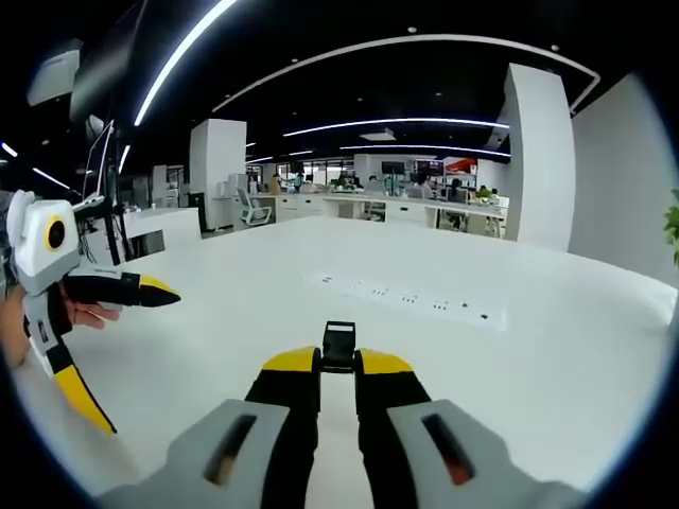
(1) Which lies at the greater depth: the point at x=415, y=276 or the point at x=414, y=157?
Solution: the point at x=414, y=157
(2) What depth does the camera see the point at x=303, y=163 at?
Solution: 484.4 centimeters
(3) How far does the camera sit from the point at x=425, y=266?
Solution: 40.8 centimeters
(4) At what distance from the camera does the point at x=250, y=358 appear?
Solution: 17.9 centimeters
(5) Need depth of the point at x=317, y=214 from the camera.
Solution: 274.2 centimeters
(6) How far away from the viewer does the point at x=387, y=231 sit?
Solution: 71.7 centimeters
